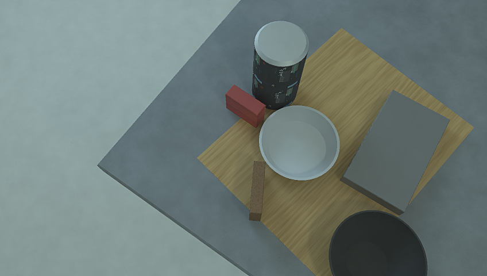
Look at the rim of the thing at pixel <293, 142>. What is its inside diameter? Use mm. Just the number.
101
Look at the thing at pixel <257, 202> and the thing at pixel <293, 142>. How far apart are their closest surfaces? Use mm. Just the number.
6
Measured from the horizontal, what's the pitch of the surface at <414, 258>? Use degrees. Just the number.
62
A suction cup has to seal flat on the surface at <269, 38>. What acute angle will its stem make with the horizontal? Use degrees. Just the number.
90
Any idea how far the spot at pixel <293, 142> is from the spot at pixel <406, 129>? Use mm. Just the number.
156
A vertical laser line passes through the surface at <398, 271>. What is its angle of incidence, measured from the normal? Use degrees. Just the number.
46
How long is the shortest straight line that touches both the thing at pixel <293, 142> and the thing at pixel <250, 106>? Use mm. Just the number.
9
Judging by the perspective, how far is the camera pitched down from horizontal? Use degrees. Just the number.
67
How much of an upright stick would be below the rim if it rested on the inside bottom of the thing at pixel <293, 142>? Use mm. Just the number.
21
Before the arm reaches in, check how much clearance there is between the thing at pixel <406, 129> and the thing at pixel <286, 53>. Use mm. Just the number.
112
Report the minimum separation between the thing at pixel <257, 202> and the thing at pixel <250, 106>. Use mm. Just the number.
65
